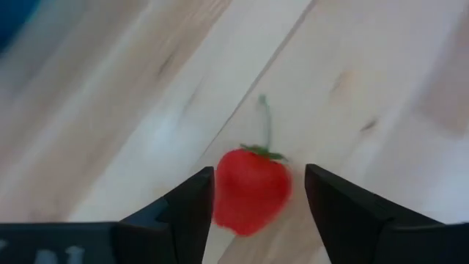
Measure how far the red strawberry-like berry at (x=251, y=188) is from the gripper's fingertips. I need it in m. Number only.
0.021
